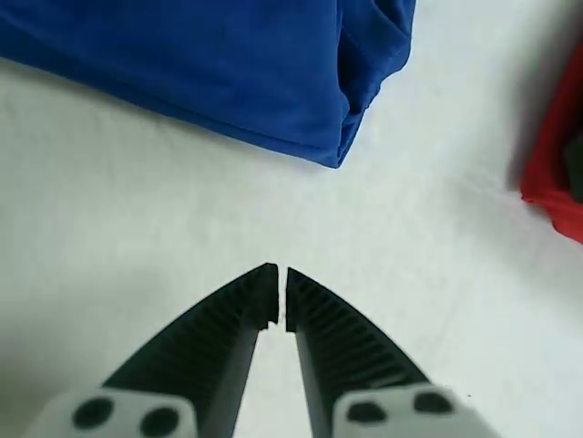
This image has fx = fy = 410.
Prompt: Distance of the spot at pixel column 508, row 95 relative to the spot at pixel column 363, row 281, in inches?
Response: approximately 4.3 inches

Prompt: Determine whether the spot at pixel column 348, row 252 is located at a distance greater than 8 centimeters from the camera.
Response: yes

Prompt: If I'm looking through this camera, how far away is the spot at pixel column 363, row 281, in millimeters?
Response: approximately 193 millimeters

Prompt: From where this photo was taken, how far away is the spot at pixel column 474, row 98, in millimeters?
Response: approximately 190 millimeters

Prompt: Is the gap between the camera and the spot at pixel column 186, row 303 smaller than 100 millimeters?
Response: no

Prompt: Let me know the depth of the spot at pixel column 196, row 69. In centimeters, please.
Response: approximately 16.1 centimeters

